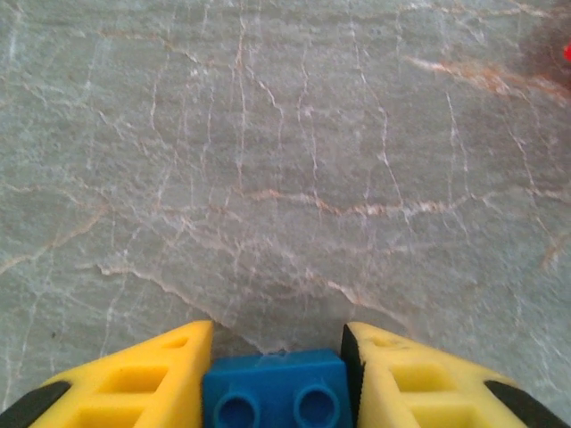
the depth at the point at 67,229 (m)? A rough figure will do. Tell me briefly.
The depth is 0.10 metres.
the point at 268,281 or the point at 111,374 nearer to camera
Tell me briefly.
The point at 111,374 is closer.
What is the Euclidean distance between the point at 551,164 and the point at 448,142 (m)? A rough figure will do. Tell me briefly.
0.03 metres
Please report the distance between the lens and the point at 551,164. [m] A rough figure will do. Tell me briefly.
I'd estimate 0.11 metres.
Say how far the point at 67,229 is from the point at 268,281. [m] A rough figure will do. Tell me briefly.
0.06 metres
